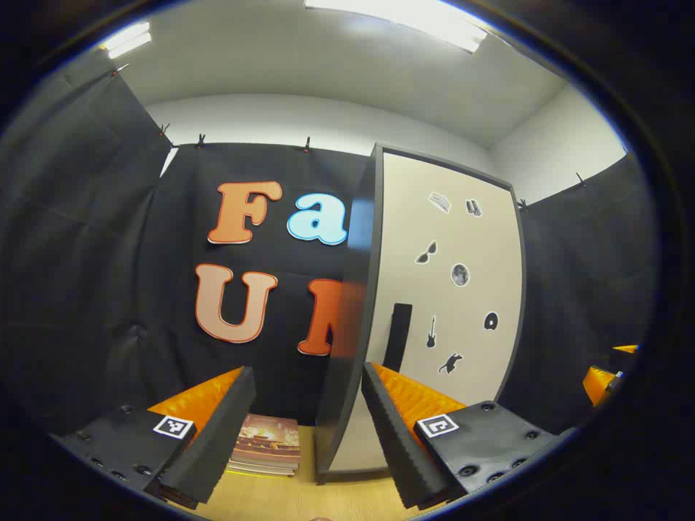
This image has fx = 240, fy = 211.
Q: I need to know which is nearer the camera, the point at (393,215) or the point at (192,349). Tell me briefly.
A: Should be the point at (393,215).
Q: Which is nearer in depth, the point at (353,175) or the point at (141,307)? Answer in a sentence.
A: The nearer one is the point at (141,307).
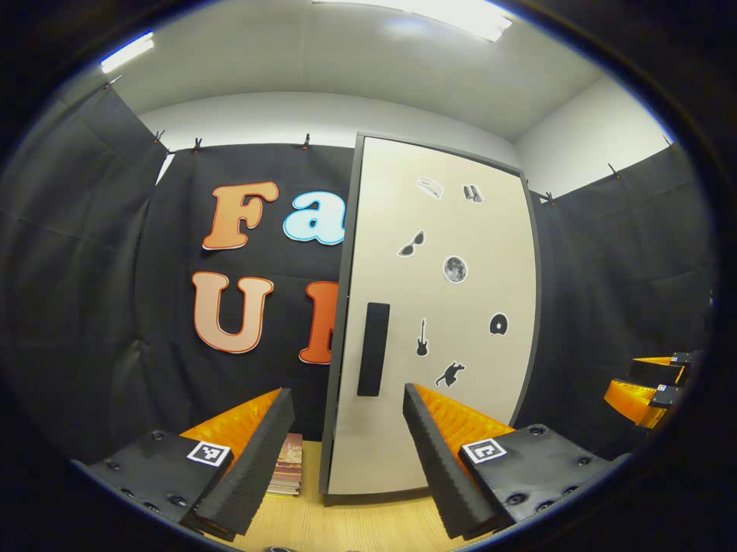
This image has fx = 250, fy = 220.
Q: I need to know which is nearer the camera, the point at (371,461) or the point at (533,280). Tell me briefly.
A: Should be the point at (371,461).
Q: Which is nearer in depth, the point at (204,215) or the point at (358,152)? Answer in a sentence.
A: The nearer one is the point at (358,152).
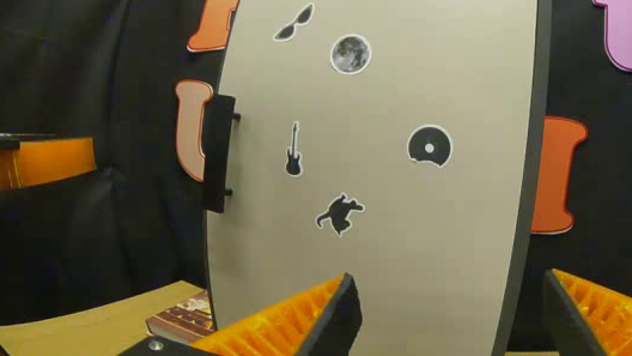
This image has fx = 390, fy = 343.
Q: I need to know which is nearer the camera, the point at (514,66) or the point at (184,137). Tell me briefly.
A: Should be the point at (514,66).
Q: Which is nearer in depth, the point at (460,32) or the point at (394,341)? Answer in a sentence.
A: The nearer one is the point at (460,32).
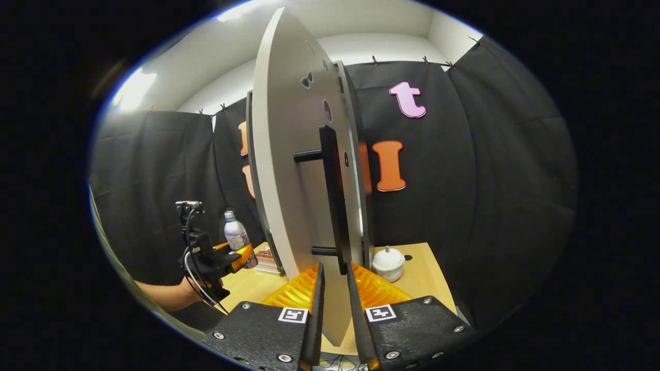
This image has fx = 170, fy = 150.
Q: I need to know which is nearer the camera, the point at (390,84) or the point at (327,93). Tell me briefly.
A: Should be the point at (327,93).
Q: Which is nearer in depth, the point at (429,169) or the point at (319,87)? Answer in a sentence.
A: The nearer one is the point at (319,87).
